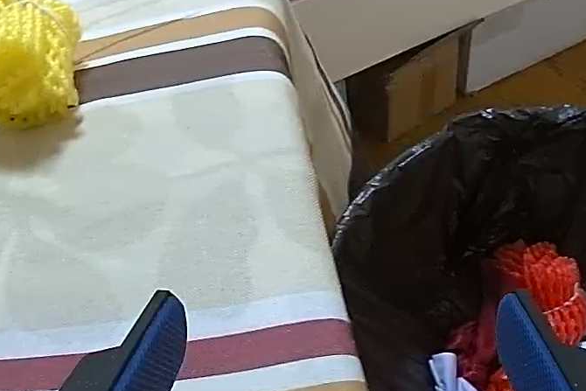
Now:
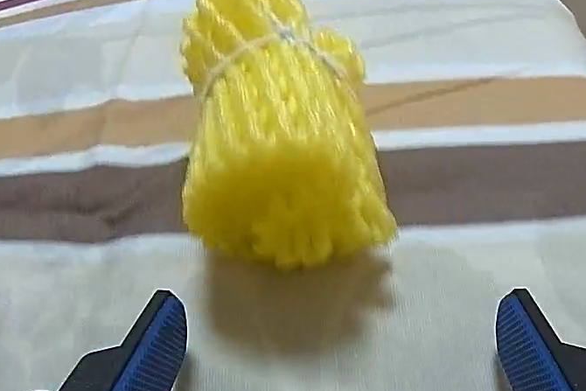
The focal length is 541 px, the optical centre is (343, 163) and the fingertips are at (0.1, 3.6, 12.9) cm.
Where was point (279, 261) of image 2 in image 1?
[12, 114]
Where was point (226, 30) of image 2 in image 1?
out of view
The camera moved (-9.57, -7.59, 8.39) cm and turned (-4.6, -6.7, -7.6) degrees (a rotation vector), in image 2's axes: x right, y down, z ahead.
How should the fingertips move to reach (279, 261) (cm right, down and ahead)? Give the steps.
In image 1: (12, 114)
Lens distortion: too large to triangulate
Depth by eye: about 12.3 cm
Right of the camera = (x - centre x) * depth / focal length = (279 - 343) * 12.3 / 541 = -1.5 cm
Down from the camera = (y - centre y) * depth / focal length = (261 - 163) * 12.3 / 541 = 2.2 cm
Offset = (right, down, depth) - fingertips = (-1.5, 2.2, 12.3) - (0.1, 3.6, 12.9) = (-1.6, -1.4, -0.6) cm
Between the fingers? maybe
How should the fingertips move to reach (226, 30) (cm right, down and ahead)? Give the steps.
In image 1: out of view, so can't triangulate
Depth by eye: about 13.0 cm
Right of the camera = (x - centre x) * depth / focal length = (226 - 343) * 13.0 / 541 = -2.8 cm
Down from the camera = (y - centre y) * depth / focal length = (30 - 163) * 13.0 / 541 = -3.2 cm
Offset = (right, down, depth) - fingertips = (-2.8, -3.2, 13.0) - (0.1, 3.6, 12.9) = (-2.9, -6.8, 0.1) cm
Between the fingers? no
